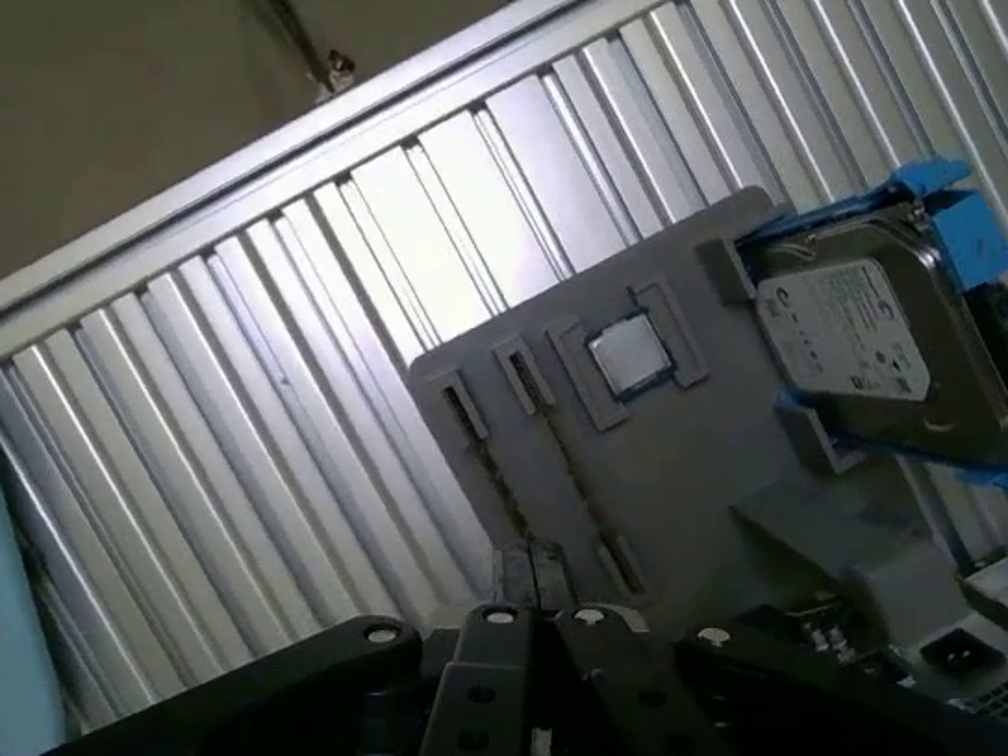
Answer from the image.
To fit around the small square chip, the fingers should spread 3.3 centimetres.
